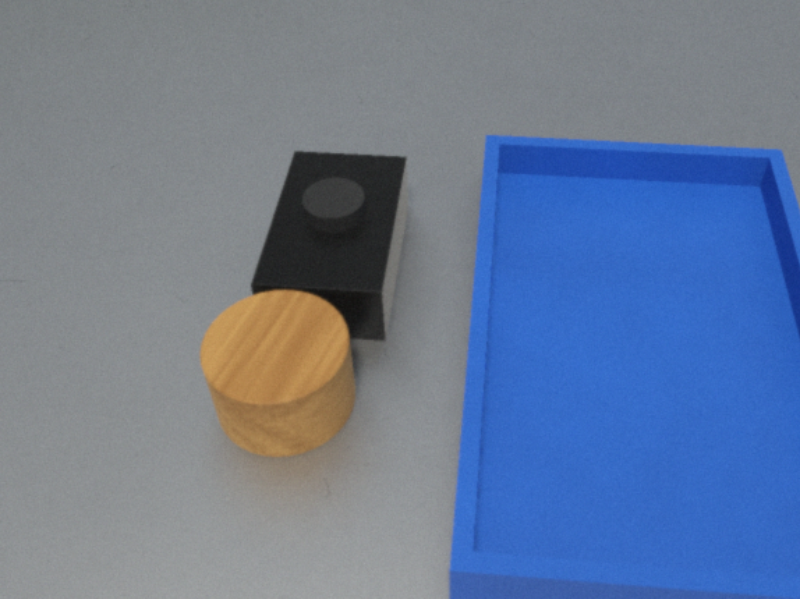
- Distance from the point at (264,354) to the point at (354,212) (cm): 7.8
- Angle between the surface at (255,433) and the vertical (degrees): 0
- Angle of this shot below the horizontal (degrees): 47
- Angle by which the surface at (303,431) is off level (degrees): 90
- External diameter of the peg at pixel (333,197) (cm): 2.6
